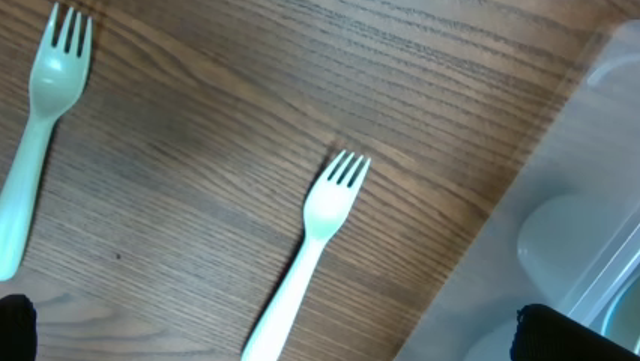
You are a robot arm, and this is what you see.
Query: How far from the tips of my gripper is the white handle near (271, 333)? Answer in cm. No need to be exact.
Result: 22
